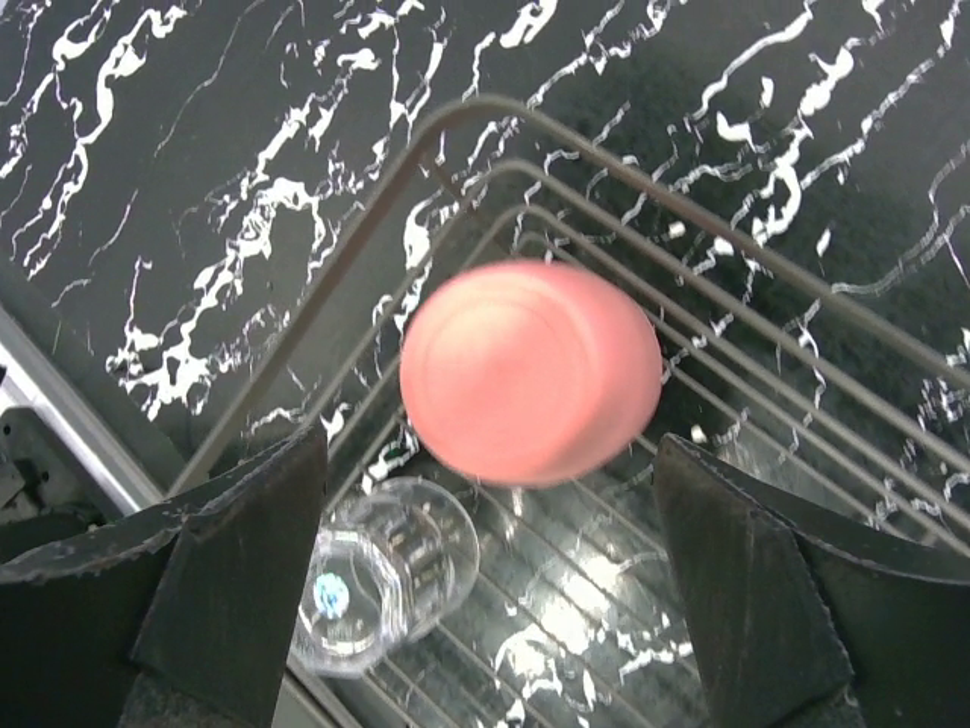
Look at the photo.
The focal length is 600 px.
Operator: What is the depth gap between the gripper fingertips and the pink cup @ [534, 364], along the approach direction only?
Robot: Along the tool axis, the pink cup @ [534, 364] sits beyond the tool tip by 11 millimeters.
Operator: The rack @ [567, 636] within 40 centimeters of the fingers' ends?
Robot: Yes
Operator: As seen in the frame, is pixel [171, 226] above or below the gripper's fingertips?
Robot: In the frame, pixel [171, 226] is above the gripper's fingertips.
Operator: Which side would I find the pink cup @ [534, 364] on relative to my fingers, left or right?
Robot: With the gripper as reference, the pink cup @ [534, 364] sits to the right.
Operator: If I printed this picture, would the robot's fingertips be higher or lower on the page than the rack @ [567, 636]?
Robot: The robot's fingertips are higher in the picture.
